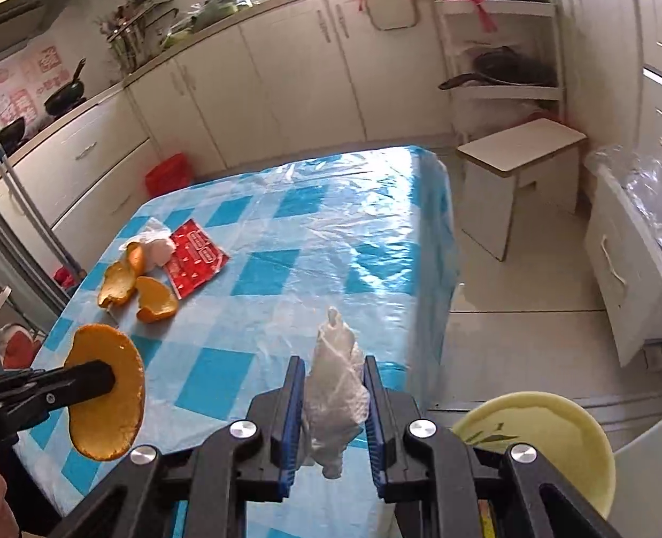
Of the two, the yellow bin at (547, 437) and the crumpled tissue at (336, 389), which one is farther back? Answer: The yellow bin
Looking at this photo, is the point at (469, 376) or the point at (244, 398) farther from where the picture was taken? Answer: The point at (469, 376)
For this image, determine the depth of the point at (141, 189). Answer: 147.5 centimetres
Pick the nearer of the point at (275, 207) and the point at (224, 354). Answer: The point at (224, 354)
I want to know how far the point at (333, 187) is from the camera. Answer: 37.3 centimetres
What's the camera depth reading for the point at (591, 238)? Answer: 55.9 centimetres
Find the distance between the point at (224, 354) and the yellow bin at (547, 437). Answer: 39.2 centimetres
